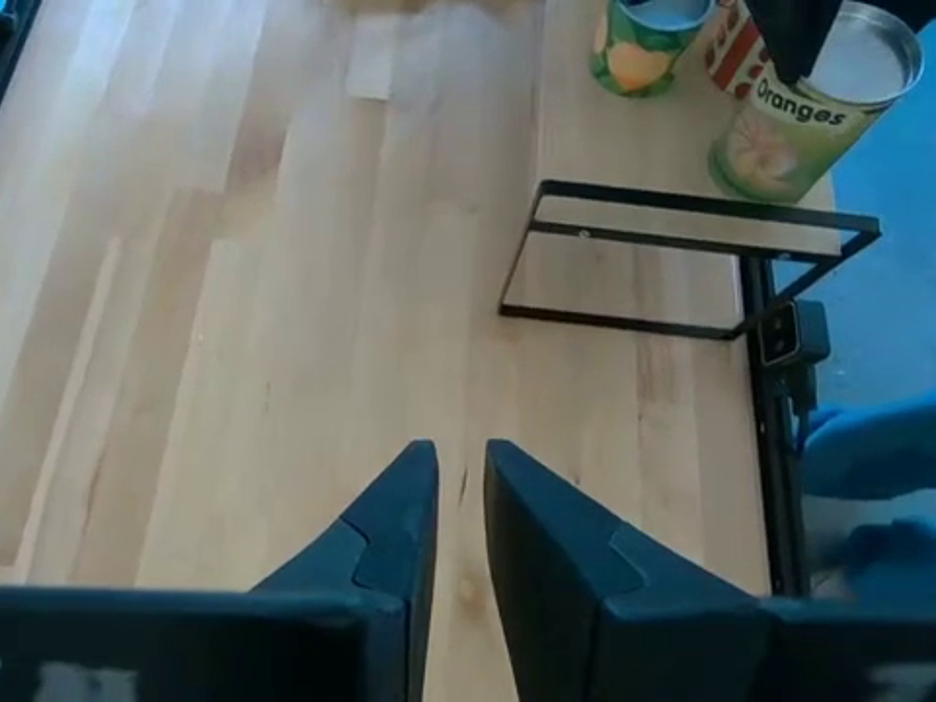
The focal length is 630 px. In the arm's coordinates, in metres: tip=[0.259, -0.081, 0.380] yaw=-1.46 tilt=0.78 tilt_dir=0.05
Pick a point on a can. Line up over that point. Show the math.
Can: pixel (796, 125)
Spot straight below the gripper: (383, 605)
Error right in the image ≈ 0.215 m
Error up in the image ≈ 0.232 m
Image right, in the arm's axes = (cos(yaw), sin(yaw)) = (cos(-1.46), sin(-1.46)) = (0.111, -0.994)
Image up, in the arm's axes = (-sin(yaw), cos(yaw)) = (0.994, 0.111)
Move = error right × image right + error up × image up = 0.215 × (0.111, -0.994) + 0.232 × (0.994, 0.111) = (0.254, -0.188) m
Target = tip + move = (0.259, -0.081) + (0.254, -0.188) = (0.513, -0.269) m
Distance to move = √(0.254² + (-0.188)²) = 0.316 m
Lined up to begin with (within 0.02 m)? 0.316 ≥ 0.02, so no
